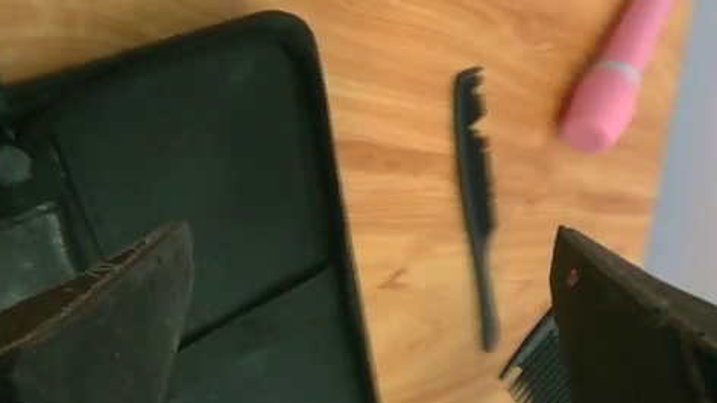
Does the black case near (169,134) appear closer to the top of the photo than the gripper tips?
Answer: yes
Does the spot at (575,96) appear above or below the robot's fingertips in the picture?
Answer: above
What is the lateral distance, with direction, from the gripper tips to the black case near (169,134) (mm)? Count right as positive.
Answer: -63
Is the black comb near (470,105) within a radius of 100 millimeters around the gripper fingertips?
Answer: no
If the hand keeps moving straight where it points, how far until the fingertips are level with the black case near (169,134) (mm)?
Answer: 55
